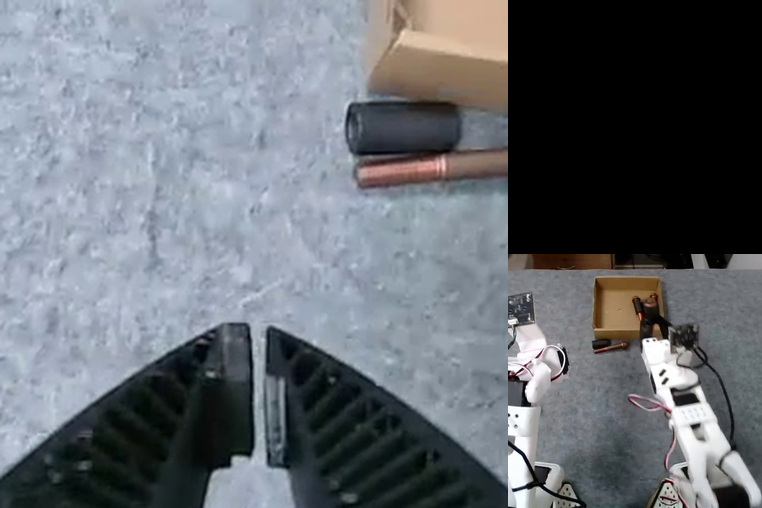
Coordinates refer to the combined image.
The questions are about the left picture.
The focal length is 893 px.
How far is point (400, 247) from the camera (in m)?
0.301
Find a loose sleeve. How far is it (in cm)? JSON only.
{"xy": [402, 126], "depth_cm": 29.6}
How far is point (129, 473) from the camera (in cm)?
10.0
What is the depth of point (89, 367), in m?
0.279
